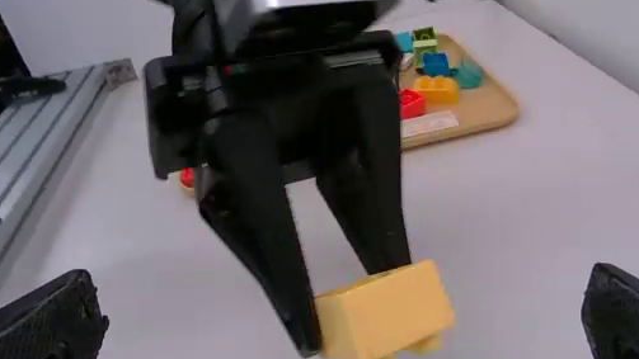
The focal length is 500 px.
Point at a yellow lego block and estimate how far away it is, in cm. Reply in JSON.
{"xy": [386, 312], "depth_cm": 13.9}
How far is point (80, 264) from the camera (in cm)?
45.6
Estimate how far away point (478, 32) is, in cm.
76.2
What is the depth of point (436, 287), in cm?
14.6
